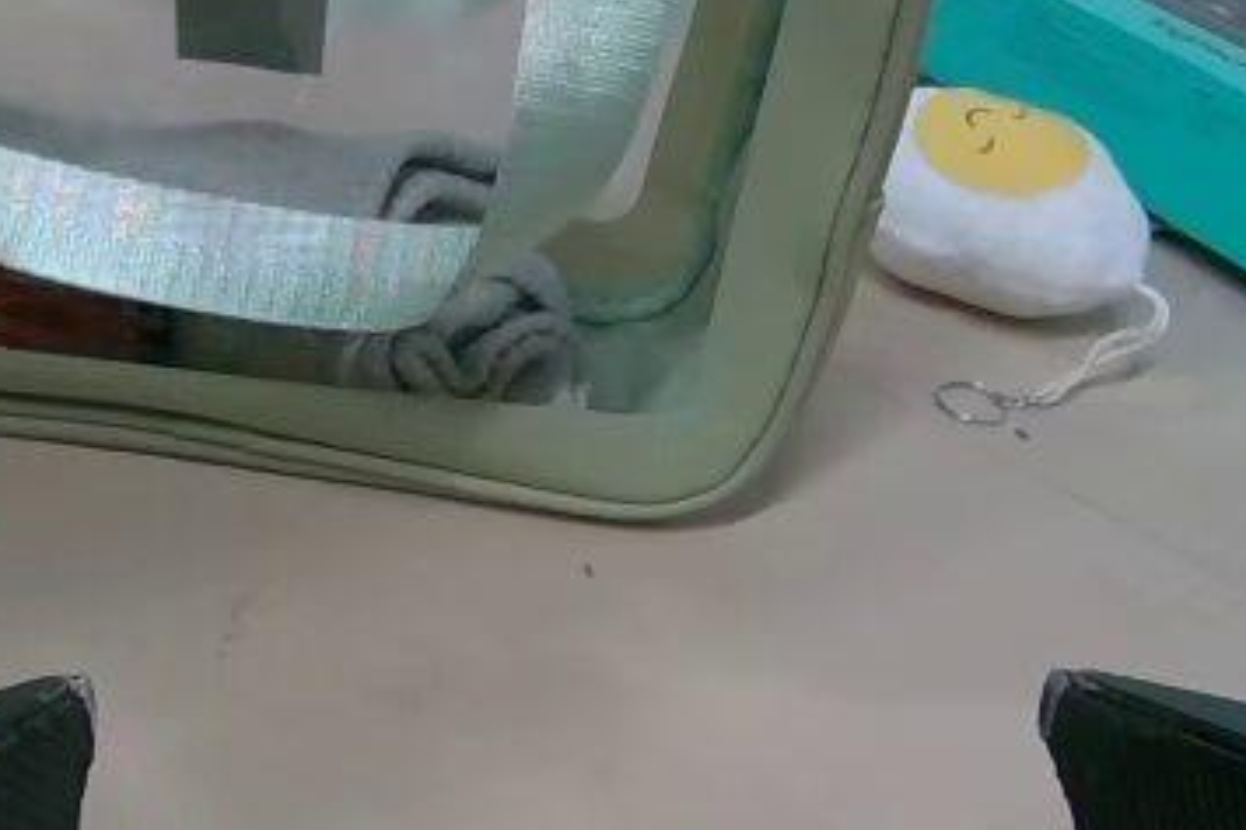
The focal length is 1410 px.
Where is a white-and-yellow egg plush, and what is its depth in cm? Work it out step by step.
Pixel: (1009, 211)
Endpoints: (992, 311), (1049, 112)
Size in pixels = sqrt((1049 - 992)^2 + (311 - 112)^2) = 207 px
Physical size: about 5.8 cm
Distance from the camera = focal length * physical size / size in pixels = 1410 * 5.8 / 207 = 39.5 cm
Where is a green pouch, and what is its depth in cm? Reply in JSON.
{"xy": [22, 120], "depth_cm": 25.3}
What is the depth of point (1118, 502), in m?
0.335
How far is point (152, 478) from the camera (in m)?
0.298
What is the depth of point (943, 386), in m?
0.363
